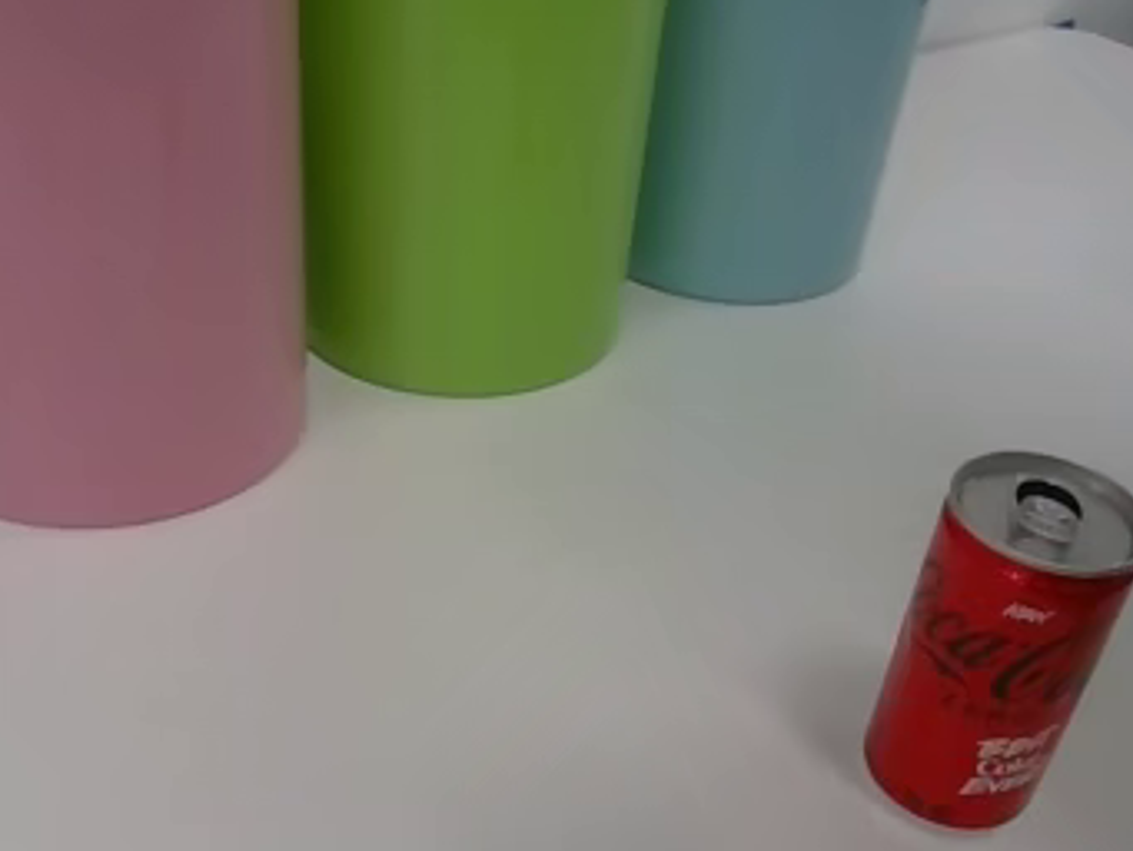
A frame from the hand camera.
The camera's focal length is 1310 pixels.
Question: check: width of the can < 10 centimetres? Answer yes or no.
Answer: Yes

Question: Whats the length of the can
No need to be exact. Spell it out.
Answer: Eleven centimetres

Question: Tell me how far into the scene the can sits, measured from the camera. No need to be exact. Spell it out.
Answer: Thirty-four centimetres

